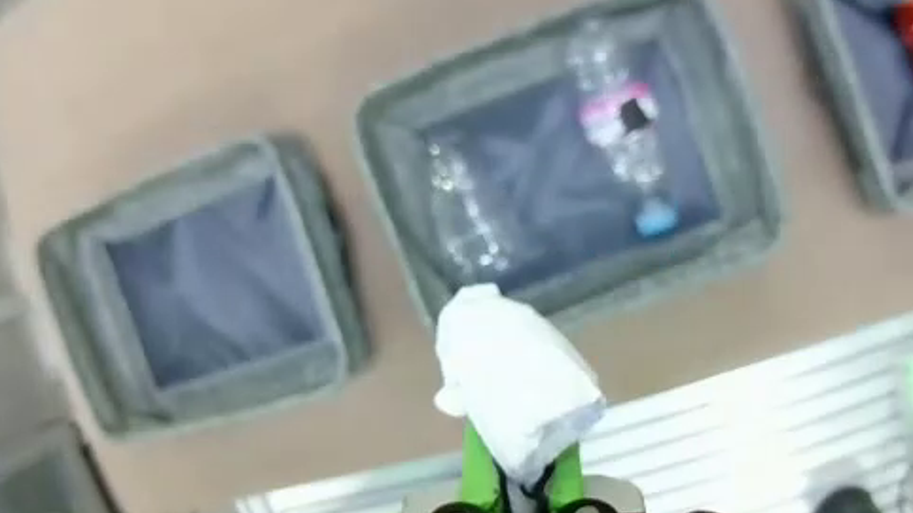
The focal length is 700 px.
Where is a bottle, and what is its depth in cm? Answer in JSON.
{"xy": [616, 103], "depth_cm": 50.1}
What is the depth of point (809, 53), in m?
0.523
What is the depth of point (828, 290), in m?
0.554
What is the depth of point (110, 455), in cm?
68.4
